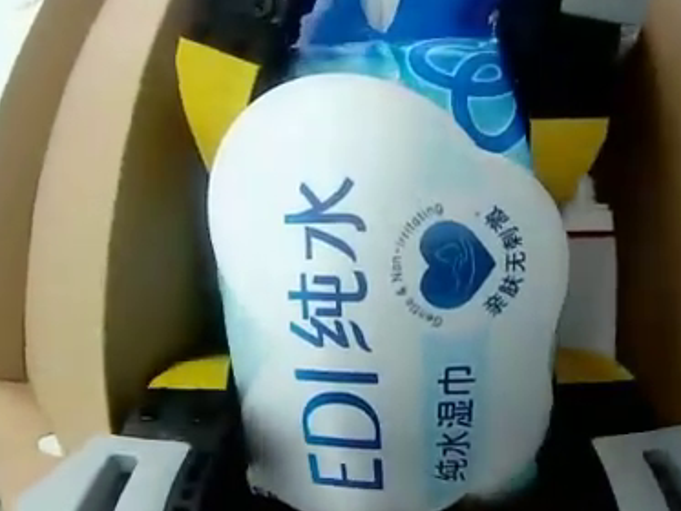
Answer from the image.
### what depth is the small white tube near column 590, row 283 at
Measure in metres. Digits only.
0.117

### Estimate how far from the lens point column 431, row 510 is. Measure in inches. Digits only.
2.9

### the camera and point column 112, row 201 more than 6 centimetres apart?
Yes.

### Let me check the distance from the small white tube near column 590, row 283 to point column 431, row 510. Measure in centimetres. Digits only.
9.4

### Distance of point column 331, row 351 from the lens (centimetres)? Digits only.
7.8

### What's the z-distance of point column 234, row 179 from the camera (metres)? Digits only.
0.081

